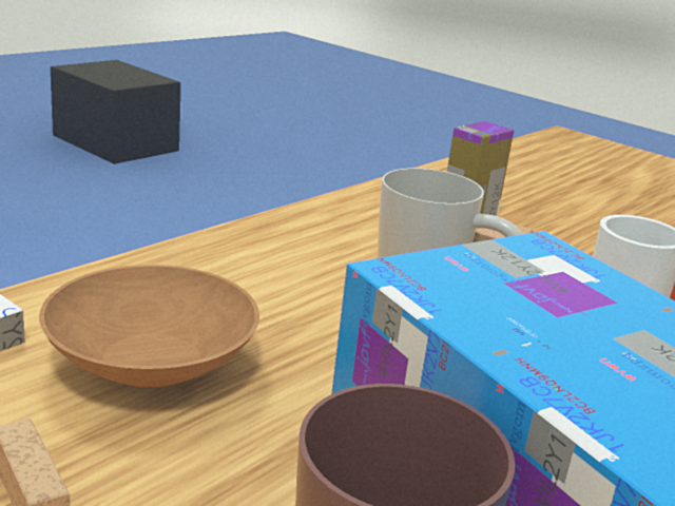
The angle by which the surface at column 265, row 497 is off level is 0°.
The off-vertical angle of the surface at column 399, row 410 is 2°.
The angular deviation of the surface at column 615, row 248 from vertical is 1°.
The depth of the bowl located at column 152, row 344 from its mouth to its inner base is 0.03 m.
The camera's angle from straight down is 66°.
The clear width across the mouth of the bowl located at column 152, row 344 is 0.12 m.
